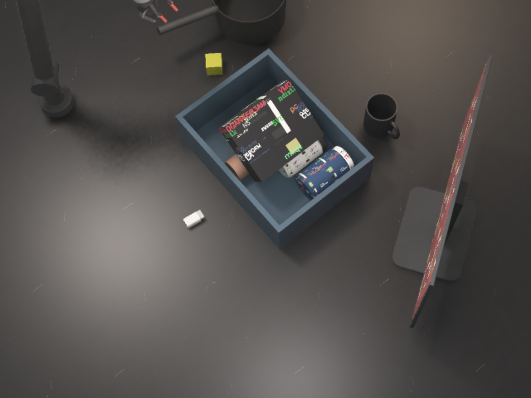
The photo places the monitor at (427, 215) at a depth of 2.31 m.
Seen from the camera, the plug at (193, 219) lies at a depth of 2.31 m.
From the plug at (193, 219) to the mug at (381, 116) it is 0.56 m.
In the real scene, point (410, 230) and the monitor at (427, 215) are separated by 0.06 m, point to point.
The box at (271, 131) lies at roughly 2.23 m from the camera.
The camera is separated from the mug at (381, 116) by 2.42 m.
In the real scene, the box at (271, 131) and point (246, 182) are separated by 0.19 m, point to point.
